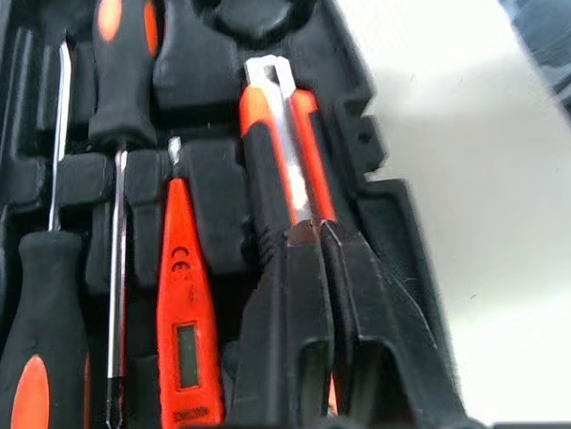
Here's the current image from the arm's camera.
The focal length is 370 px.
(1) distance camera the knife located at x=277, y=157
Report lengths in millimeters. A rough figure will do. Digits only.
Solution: 133
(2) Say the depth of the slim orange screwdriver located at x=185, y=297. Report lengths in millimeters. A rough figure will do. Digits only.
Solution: 115
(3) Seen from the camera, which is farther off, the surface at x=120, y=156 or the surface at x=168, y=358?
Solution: surface at x=120, y=156
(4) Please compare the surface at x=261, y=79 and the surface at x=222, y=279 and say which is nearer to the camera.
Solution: surface at x=222, y=279
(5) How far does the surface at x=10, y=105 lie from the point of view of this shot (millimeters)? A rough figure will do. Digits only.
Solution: 139
